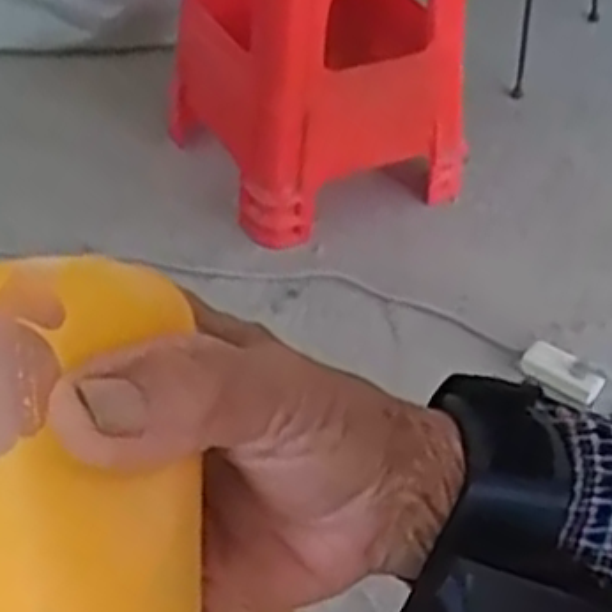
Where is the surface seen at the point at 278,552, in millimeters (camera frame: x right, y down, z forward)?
(-7, 63, 262)

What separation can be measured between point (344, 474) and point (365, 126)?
135.8 cm

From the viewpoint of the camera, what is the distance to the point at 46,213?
71.04 inches

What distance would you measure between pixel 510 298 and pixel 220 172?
538mm

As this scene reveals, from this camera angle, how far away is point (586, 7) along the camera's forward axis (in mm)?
2357

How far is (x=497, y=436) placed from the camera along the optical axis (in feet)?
0.917

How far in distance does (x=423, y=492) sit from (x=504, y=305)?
154.8 centimetres

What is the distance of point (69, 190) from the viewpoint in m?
1.783

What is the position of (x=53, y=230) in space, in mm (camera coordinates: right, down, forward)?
(-428, -126, 1817)

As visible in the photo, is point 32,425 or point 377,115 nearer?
point 32,425

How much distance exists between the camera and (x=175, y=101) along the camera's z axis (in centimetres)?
173.7

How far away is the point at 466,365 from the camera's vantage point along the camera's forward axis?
4.975 ft

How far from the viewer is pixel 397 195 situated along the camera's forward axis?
5.549 feet

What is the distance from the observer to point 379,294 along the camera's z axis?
1.543 metres

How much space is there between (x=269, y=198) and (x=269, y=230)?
0.056 meters

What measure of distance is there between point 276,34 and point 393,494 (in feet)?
4.128

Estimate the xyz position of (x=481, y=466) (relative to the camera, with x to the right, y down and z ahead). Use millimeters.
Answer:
(47, 43, 272)

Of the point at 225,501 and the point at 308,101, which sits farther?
the point at 308,101

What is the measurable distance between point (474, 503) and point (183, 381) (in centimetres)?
10.7

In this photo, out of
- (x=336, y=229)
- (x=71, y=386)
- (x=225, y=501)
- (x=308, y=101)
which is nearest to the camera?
(x=71, y=386)

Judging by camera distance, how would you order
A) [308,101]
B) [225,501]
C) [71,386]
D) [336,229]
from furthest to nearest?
[336,229] > [308,101] > [225,501] > [71,386]

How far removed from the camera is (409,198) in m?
1.709

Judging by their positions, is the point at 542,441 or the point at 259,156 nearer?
the point at 542,441
